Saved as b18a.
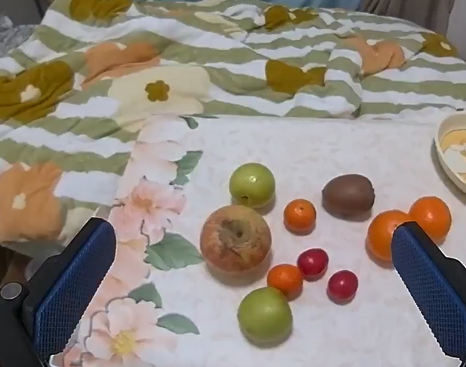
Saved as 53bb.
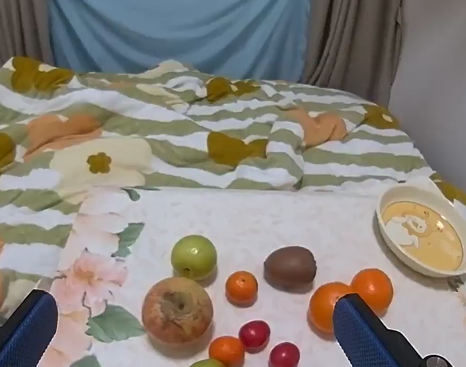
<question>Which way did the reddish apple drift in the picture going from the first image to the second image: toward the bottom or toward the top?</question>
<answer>toward the bottom</answer>
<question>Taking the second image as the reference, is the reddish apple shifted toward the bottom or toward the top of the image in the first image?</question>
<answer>toward the top</answer>
